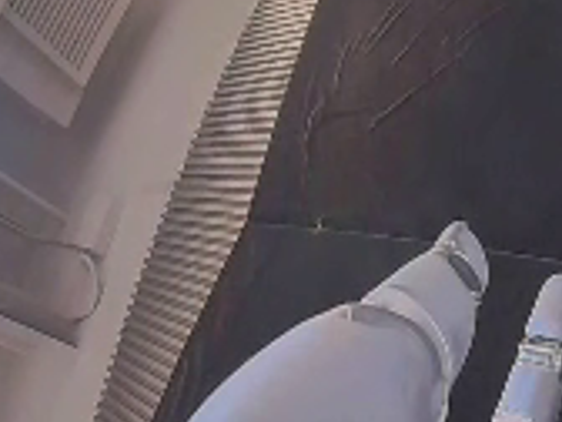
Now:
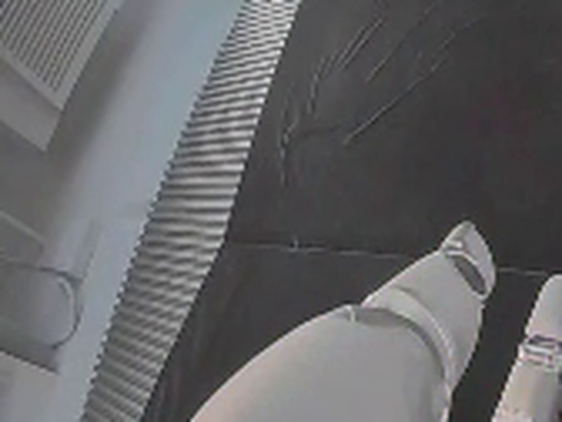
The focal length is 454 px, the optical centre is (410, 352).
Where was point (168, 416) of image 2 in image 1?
[190, 393]
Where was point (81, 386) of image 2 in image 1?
[103, 361]
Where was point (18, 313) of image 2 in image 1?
[39, 288]
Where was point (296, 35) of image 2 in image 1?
[320, 17]
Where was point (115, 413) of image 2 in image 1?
[137, 388]
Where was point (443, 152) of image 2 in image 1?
[467, 138]
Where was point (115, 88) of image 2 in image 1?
[138, 67]
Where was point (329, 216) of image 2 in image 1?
[353, 198]
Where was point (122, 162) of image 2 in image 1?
[144, 140]
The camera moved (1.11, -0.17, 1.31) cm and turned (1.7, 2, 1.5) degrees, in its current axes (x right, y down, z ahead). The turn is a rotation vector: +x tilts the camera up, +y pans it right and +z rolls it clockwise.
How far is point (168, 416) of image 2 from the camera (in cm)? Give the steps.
Same point in image 1: (190, 393)
Lens distortion: too large to triangulate
Depth by eye ≈ 102.4 cm
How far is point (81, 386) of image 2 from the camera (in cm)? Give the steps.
Same point in image 1: (103, 361)
Lens distortion: too large to triangulate
Depth by eye ≈ 133.0 cm
